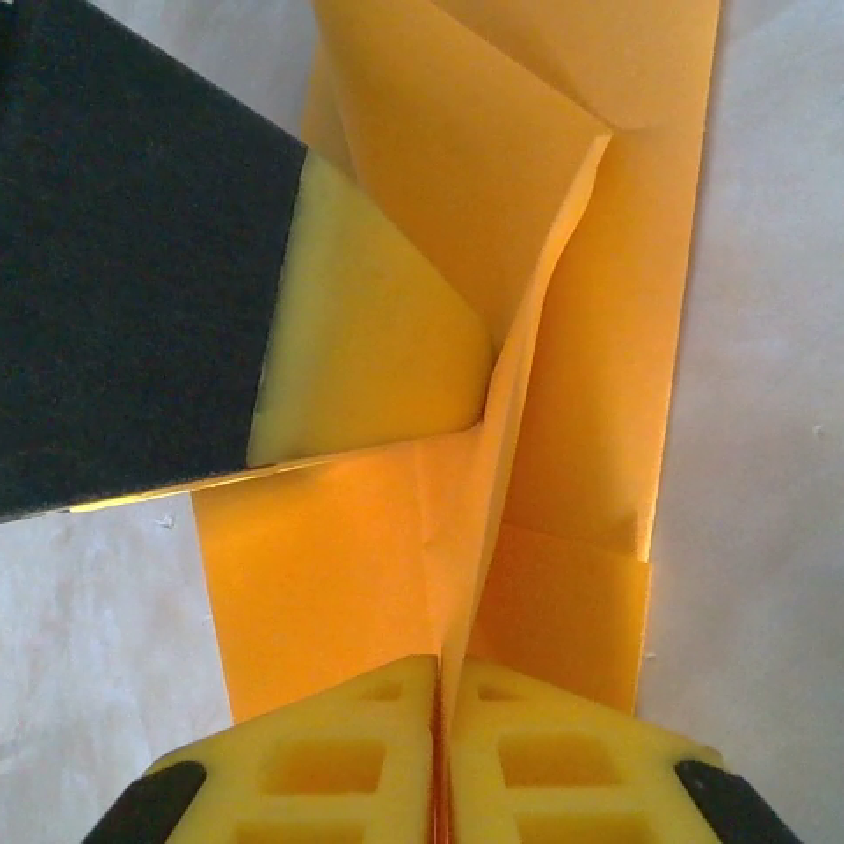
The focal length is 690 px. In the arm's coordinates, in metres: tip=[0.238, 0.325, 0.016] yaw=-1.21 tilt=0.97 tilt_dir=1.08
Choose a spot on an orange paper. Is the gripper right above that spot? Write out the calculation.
Orange paper: pixel (524, 132)
Going straight down, the gripper lands at: (487, 684)
Gap right in the image ≈ 0.012 m
Gap up in the image ≈ 0.083 m
Image right, in the arm's axes = (cos(yaw), sin(yaw)) = (cos(-1.21), sin(-1.21)) = (0.353, -0.936)
Image up, in the arm's axes = (-sin(yaw), cos(yaw)) = (0.936, 0.353)
Move = gap right × image right + gap up × image up = 0.012 × (0.353, -0.936) + 0.083 × (0.936, 0.353) = (0.082, 0.018) m
Target = tip + move = (0.238, 0.325) + (0.082, 0.018) = (0.320, 0.343) m
Distance to move = √(0.082² + 0.018²) = 0.084 m
Lined up (within 0.02 m)? 0.084 ≥ 0.02, so no
